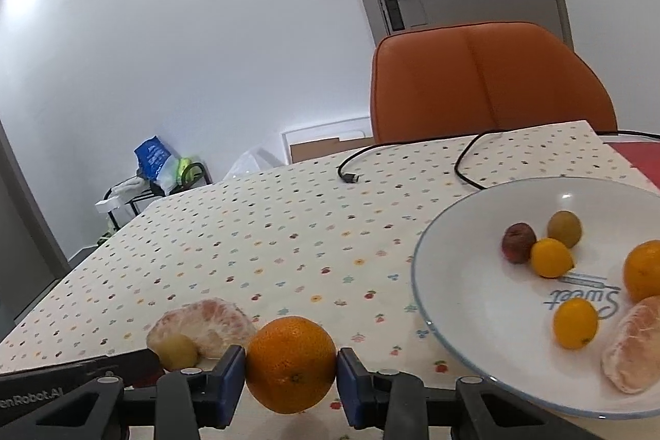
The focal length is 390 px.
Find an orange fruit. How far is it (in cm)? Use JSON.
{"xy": [292, 355], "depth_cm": 12.6}
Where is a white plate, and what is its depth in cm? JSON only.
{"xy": [489, 309], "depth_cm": 19.9}
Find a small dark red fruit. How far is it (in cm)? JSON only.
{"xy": [518, 239], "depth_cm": 21.6}
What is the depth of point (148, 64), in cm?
170.1
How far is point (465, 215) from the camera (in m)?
0.238
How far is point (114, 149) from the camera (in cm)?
204.5
